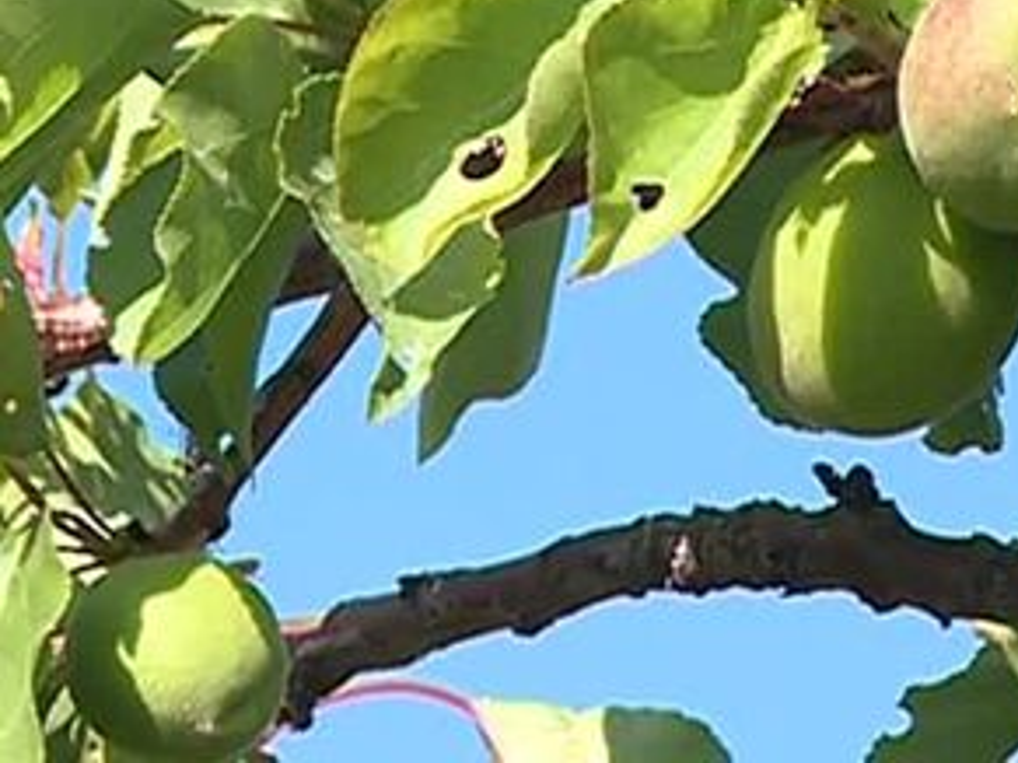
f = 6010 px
Camera distance of the sunlit leaf located at x=481, y=57 in centimeters? 77.7 cm
Quick check: how far is the thin twig located at x=271, y=421 from the sunlit leaf located at x=481, y=57 in centimeters? 10.6 cm
